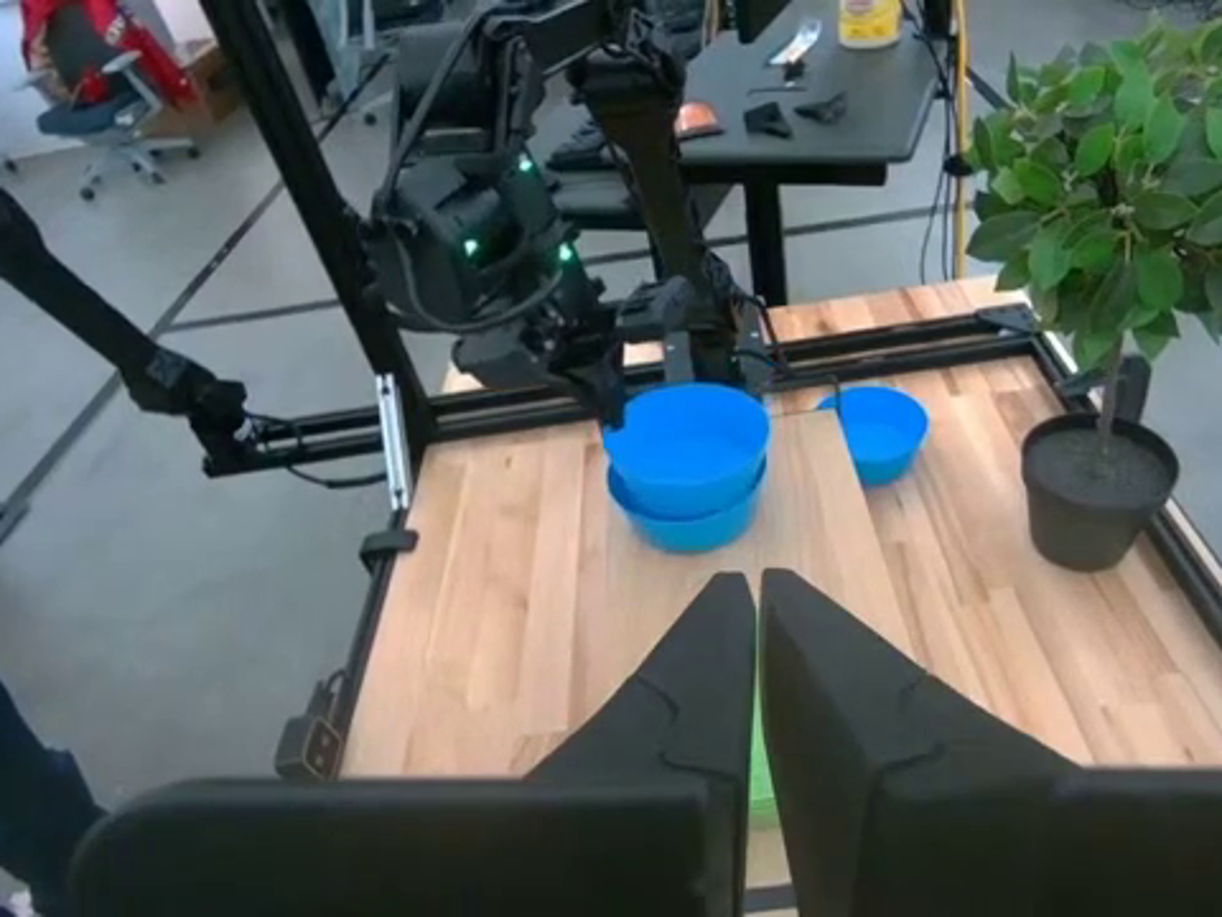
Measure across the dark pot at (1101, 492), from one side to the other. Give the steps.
Physical span ≈ 10.4 cm
Edges: (1101, 447), (1101, 569)
Span in pixels = 569 - 447 = 122 px
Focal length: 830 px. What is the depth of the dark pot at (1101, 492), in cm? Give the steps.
Distance from the camera = focal length · physical span / span in pixels = 830 · 10.4 / 122 = 70.8 cm
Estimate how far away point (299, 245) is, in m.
3.48
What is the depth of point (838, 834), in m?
0.07
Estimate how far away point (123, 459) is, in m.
2.54
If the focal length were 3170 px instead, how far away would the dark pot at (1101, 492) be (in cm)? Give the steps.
Distance from the camera = focal length · physical span / span in pixels = 3170 · 10.4 / 122 = 270.2 cm
